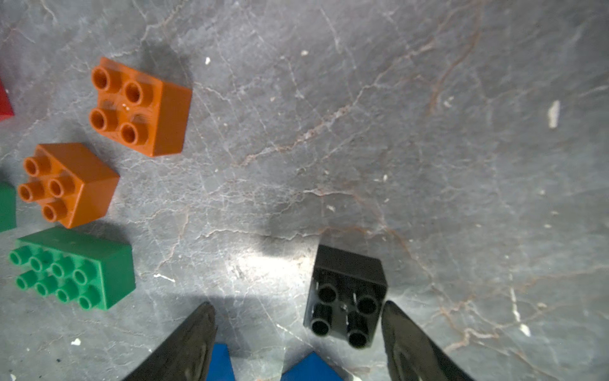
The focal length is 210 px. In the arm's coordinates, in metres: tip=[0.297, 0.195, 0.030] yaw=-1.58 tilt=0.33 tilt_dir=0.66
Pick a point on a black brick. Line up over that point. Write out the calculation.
Black brick: pixel (345, 297)
Spot straight below the gripper: (307, 280)
Gap right in the image ≈ 0.020 m
Gap up in the image ≈ 0.008 m, after correcting for the viewing angle (in raw pixels, the point is below the landing spot)
Image right, in the arm's axes = (cos(yaw), sin(yaw)) = (cos(-1.58), sin(-1.58)) = (-0.009, -1.000)
Image up, in the arm's axes = (-sin(yaw), cos(yaw)) = (1.000, -0.009)
Move = gap right × image right + gap up × image up = 0.020 × (-0.009, -1.000) + 0.008 × (1.000, -0.009) = (0.008, -0.020) m
Target = tip + move = (0.297, 0.195) + (0.008, -0.020) = (0.305, 0.175) m
Length of the move = √(0.008² + (-0.020)²) = 0.022 m
Lined up already (within 0.02 m)? 0.022 ≥ 0.02, so no
